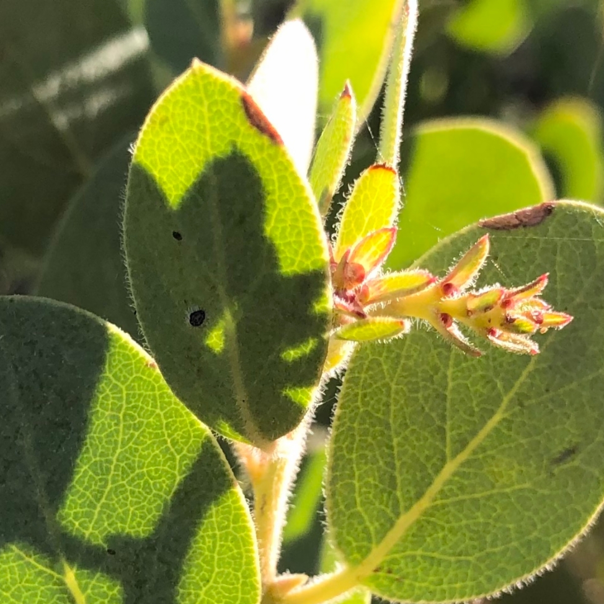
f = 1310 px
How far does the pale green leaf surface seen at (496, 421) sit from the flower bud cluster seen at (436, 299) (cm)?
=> 1.9 centimetres
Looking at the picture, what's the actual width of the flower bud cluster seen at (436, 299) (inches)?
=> 0.3 inches
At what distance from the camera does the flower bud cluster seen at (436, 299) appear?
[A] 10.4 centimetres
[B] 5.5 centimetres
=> A
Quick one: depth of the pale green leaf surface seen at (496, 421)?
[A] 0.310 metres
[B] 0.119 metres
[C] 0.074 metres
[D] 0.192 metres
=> B
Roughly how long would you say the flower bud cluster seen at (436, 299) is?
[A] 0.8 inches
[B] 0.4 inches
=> A
